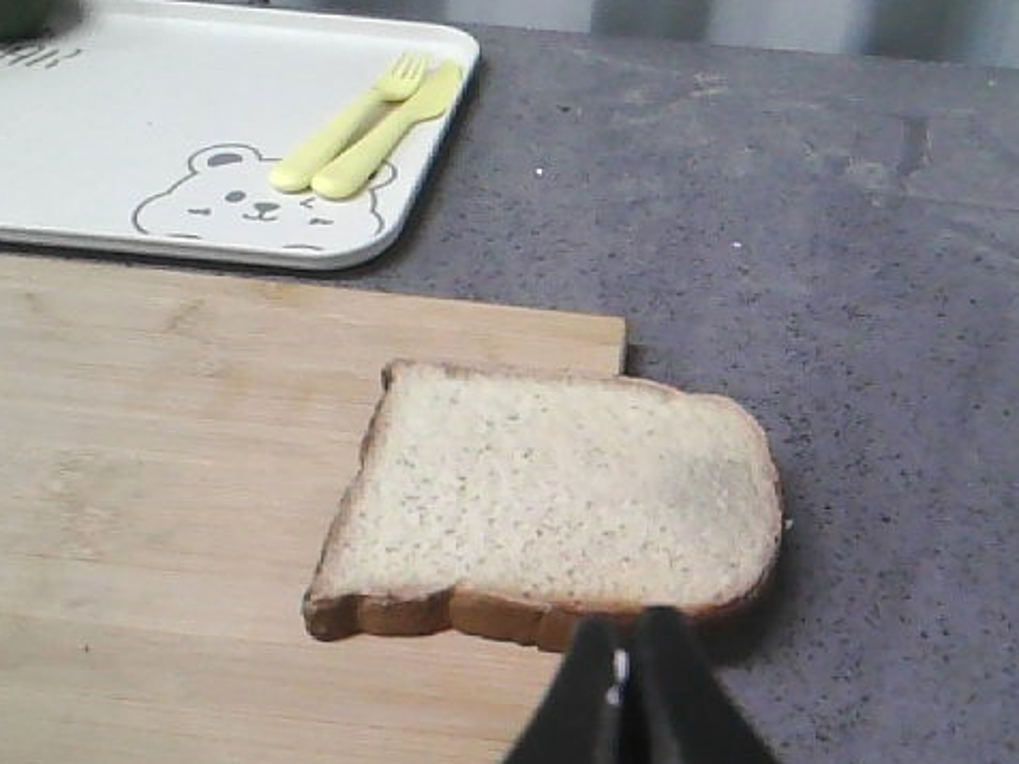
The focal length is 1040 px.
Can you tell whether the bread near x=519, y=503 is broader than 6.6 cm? Yes
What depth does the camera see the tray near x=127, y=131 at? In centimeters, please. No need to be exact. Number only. 56
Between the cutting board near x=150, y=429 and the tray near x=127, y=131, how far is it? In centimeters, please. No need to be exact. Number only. 27
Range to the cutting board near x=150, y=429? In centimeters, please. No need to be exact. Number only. 37
